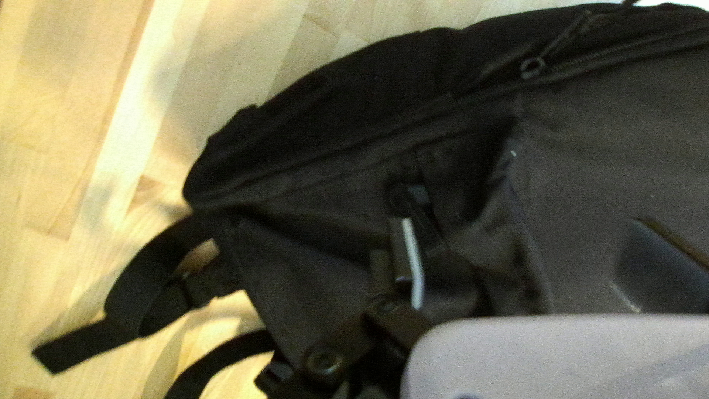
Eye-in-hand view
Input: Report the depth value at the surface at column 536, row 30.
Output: 25.7 cm.
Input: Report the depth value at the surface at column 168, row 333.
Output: 31.8 cm.
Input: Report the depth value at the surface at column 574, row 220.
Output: 27.7 cm.
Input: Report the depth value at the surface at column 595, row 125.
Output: 26.2 cm.
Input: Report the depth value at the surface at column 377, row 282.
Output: 12.1 cm.
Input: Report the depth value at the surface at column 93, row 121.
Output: 25.6 cm.
